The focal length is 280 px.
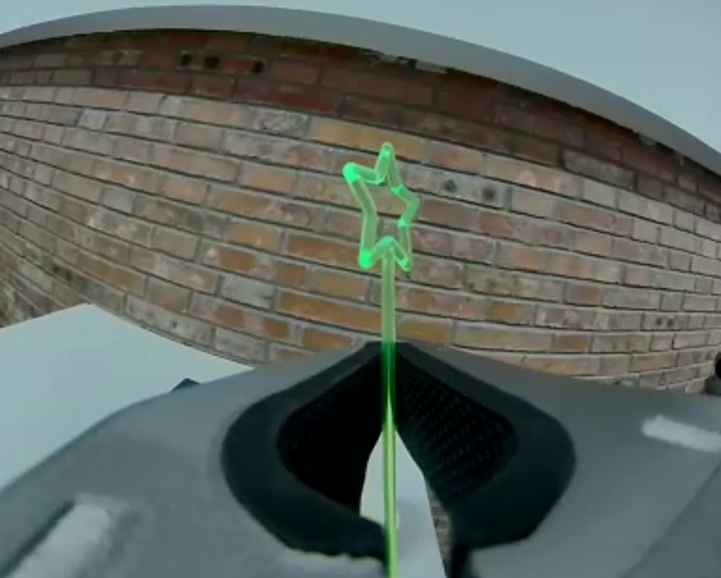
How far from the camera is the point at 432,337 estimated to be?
22.78 inches

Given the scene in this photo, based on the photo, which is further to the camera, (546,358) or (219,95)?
(546,358)

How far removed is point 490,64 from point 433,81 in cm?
12.6

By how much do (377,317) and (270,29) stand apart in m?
0.608

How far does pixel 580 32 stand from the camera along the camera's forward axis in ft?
0.957

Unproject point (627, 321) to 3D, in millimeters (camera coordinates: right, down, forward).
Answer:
(668, 126, 571)

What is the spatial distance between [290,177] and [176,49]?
1.473 ft

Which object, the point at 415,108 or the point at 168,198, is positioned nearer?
the point at 415,108

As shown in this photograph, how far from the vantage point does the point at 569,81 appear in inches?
13.33

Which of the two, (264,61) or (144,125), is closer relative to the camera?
(264,61)

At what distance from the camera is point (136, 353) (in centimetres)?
51.3

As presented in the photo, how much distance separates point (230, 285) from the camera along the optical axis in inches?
22.26

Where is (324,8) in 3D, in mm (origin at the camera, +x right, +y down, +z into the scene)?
(-68, -440, 309)

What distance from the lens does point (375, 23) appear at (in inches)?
12.67

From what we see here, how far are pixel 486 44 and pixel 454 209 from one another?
310 millimetres

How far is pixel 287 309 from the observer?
573 mm

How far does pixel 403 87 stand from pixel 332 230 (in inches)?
12.80

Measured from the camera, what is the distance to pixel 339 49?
0.442 m

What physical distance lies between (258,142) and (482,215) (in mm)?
477

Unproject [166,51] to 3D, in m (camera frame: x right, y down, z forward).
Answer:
(-0.483, -0.522, 0.446)

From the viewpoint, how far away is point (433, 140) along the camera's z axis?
1.596 feet
